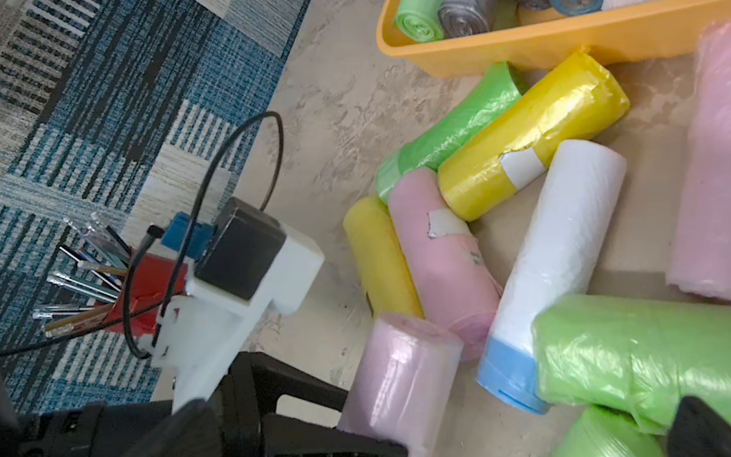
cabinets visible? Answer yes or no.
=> No
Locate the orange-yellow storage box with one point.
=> (647,34)
